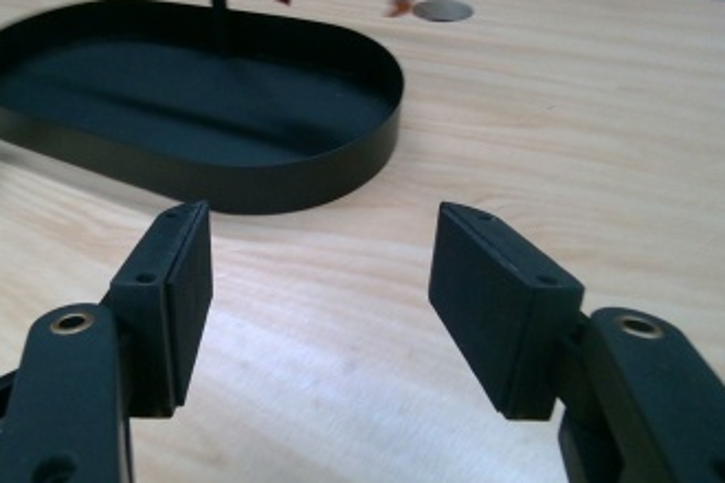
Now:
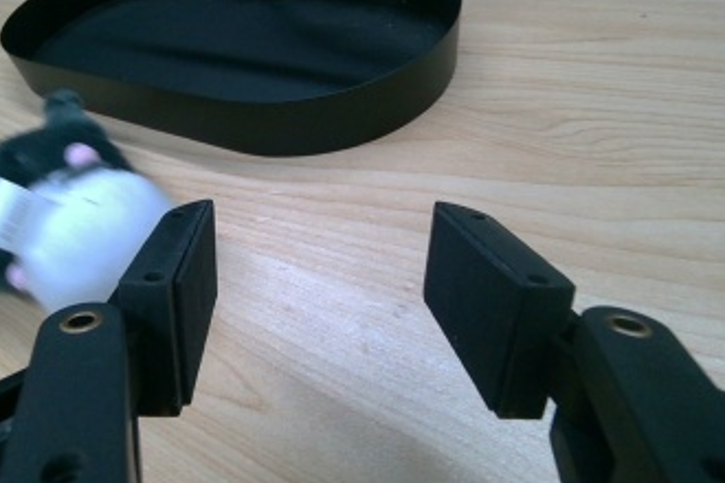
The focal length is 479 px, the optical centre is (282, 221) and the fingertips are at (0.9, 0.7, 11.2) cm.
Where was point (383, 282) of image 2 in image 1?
[333, 340]
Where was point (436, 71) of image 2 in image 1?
[381, 144]
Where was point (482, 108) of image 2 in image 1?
[419, 180]
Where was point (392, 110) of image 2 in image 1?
[343, 178]
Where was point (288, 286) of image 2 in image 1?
[245, 342]
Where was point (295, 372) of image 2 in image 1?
[252, 426]
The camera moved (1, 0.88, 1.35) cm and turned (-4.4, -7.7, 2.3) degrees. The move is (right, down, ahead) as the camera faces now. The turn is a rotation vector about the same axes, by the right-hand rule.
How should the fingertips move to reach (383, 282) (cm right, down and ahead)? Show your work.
In image 1: (333, 340)
Lens distortion: small
With the camera's turn undone = (333, 340) rotated by (4.4, 7.7, -2.3) degrees = (402, 300)
Disparity in x = 402 − 383 = 19 px
Pixels from centre = 402 − 282 = 120 px
Depth = (focal length × move right − pixels from centre × move ahead) / disparity = (479 × 1 − 120 × 1.35) / 19 = (479 − 162) / 19 = 317 / 19 = 16.7 cm
Right of the camera = (x − centre x) × depth / focal length = (383 − 282) × 16.7 / 479 = 3.5 cm
Down from the camera = (y − centre y) × depth / focal length = (282 − 221) × 16.7 / 479 = 2.1 cm
From the fingertips = (right, down, depth) − fingertips = (3.5, 2.1, 16.7) − (0.9, 0.7, 11.2) = (2.6, 1.4, 5.5) cm
Would the fingertips close on that exact spot? no
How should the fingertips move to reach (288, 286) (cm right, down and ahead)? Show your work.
In image 1: (245, 342)
Lens distortion: small
With the camera's turn undone = (245, 342) rotated by (4.4, 7.7, -2.3) degrees = (314, 304)
Disparity in x = 314 − 288 = 26 px
Pixels from centre = 314 − 282 = 32 px
Depth = (focal length × move right − pixels from centre × move ahead) / disparity = (479 × 1 − 32 × 1.35) / 26 = (479 − 43.2) / 26 = 435.8 / 26 = 16.8 cm
Right of the camera = (x − centre x) × depth / focal length = (288 − 282) × 16.8 / 479 = 0.2 cm
Down from the camera = (y − centre y) × depth / focal length = (286 − 221) × 16.8 / 479 = 2.3 cm
From the fingertips = (right, down, depth) − fingertips = (0.2, 2.3, 16.8) − (0.9, 0.7, 11.2) = (-0.7, 1.6, 5.6) cm
Would the fingertips close on that exact spot? no
